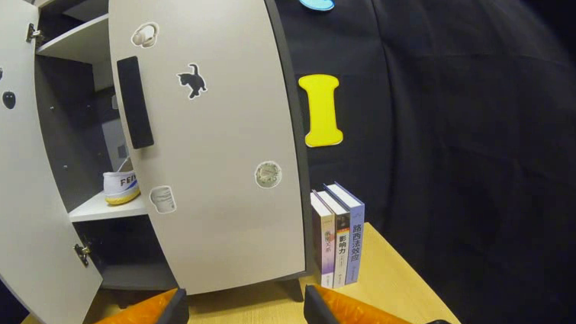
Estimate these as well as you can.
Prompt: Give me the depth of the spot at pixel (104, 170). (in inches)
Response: 21.7 in

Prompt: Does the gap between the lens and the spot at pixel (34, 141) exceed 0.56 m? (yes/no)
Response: No

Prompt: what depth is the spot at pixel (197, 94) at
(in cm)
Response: 33.3 cm

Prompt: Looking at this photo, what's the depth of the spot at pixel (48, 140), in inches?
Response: 12.8 in

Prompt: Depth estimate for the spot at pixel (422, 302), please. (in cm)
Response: 40.6 cm

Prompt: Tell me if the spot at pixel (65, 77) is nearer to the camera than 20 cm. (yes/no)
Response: No

